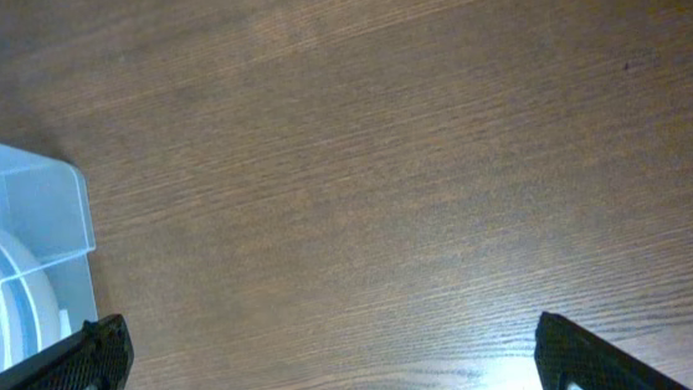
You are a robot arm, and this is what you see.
Operator: Estimate how far from the lens point (x=163, y=217) is. Reply in plain English.
Robot: Point (x=163, y=217) sits about 312mm away.
Operator: How far apart, point to point, are point (x=460, y=150) and point (x=13, y=357)? Reply in plain English.
Robot: I'd say 326mm.
Operator: Need the farther of point (x=499, y=189) and point (x=13, y=357) from the camera. Reply in plain English.
Robot: Point (x=499, y=189).
Operator: What's the range from the camera to point (x=257, y=196)? Reply in plain English.
Robot: It's about 311mm away.
Operator: I need the actual distance from point (x=499, y=189) to point (x=299, y=121), not the on-screen one. Reply in plain English.
Robot: 160mm
Operator: What depth would a depth sensor at the camera report for point (x=299, y=121)? Reply in plain English.
Robot: Point (x=299, y=121) sits about 312mm away.
Operator: Please report the distance between the lens and point (x=460, y=150). Reply in plain English.
Robot: It's about 310mm away.
Operator: Depth reading at point (x=407, y=234)? Reply in plain English.
Robot: Roughly 309mm.
